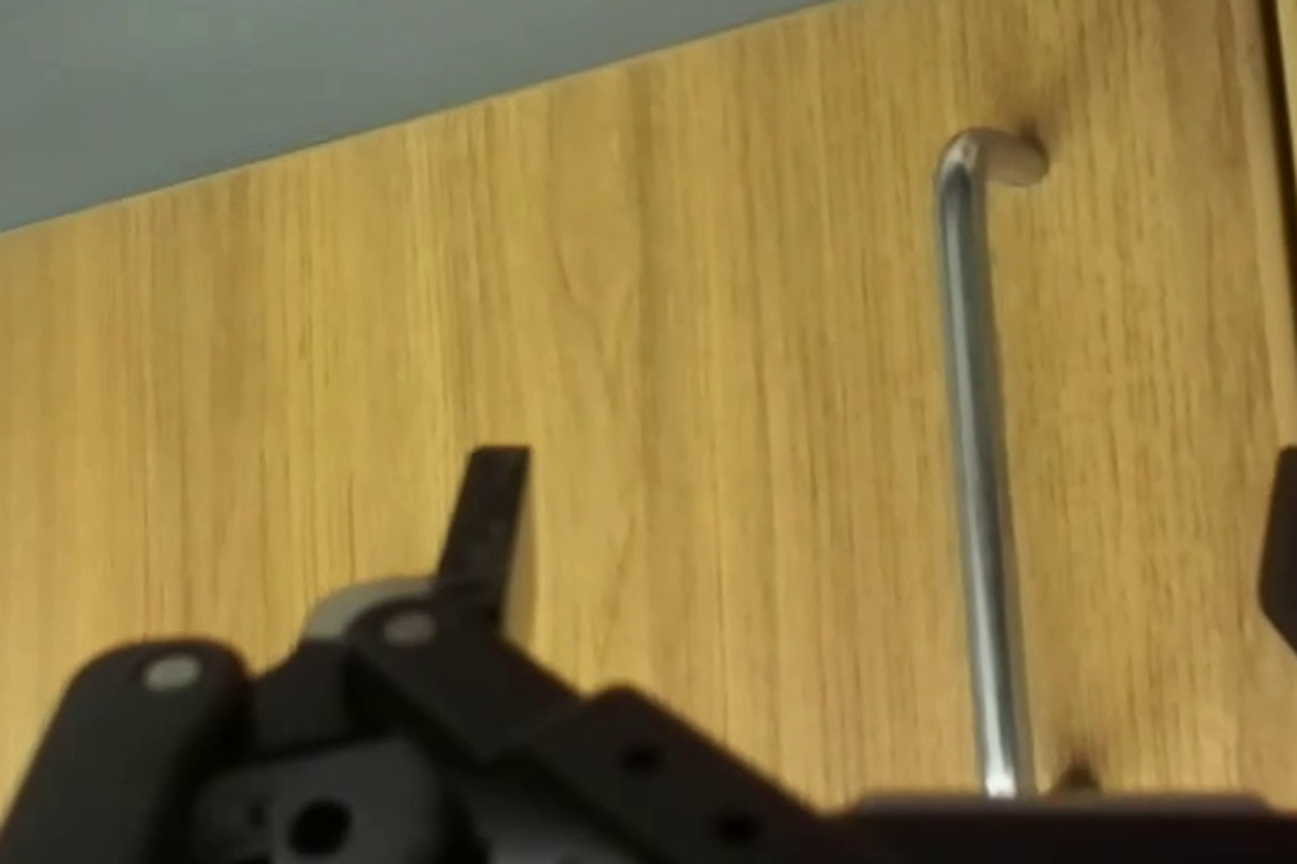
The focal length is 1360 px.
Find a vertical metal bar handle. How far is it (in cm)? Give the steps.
Position in the image: (987, 156)
Endpoints: (979, 762), (992, 130)
Span in pixels = √((992 − 979)² + (762 − 130)²) = 632 px
Actual span ≈ 9.7 cm
Distance from the camera = focal length × actual span ÷ span in pixels = 1360 × 9.7 ÷ 632 = 20.9 cm
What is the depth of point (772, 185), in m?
0.26
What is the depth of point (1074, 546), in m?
0.23
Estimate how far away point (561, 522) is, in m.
0.29
